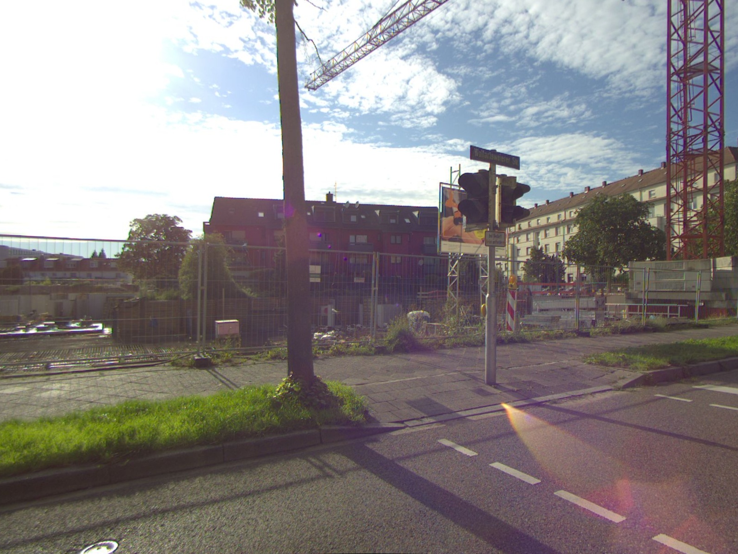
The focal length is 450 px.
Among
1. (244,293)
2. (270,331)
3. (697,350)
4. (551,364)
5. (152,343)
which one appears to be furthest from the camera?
(244,293)

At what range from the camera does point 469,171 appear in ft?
21.6

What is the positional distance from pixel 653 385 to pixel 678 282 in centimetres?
2030

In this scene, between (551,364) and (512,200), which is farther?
(551,364)

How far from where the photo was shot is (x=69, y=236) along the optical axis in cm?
676

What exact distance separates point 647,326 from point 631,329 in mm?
1034

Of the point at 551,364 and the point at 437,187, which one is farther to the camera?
the point at 437,187

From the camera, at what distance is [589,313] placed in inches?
733

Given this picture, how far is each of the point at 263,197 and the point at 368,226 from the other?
1567 cm

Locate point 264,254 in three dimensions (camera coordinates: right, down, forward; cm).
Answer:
(-1373, -287, 5988)

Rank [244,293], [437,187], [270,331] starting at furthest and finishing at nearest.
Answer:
[244,293]
[270,331]
[437,187]

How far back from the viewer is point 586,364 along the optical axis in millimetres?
8136

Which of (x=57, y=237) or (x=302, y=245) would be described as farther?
(x=57, y=237)

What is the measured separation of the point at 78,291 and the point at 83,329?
18970mm

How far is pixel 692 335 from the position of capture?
11880 millimetres

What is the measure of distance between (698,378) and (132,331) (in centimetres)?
3966

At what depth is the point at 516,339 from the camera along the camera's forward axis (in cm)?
1119

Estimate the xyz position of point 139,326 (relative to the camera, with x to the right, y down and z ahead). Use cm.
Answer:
(-1916, 399, 3814)

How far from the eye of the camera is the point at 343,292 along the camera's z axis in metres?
48.7

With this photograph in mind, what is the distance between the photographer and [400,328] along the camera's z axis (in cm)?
993

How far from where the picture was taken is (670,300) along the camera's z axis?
87.7 ft

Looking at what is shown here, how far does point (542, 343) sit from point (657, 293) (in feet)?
61.5

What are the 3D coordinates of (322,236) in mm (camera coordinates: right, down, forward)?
(-6434, -5395, 63237)
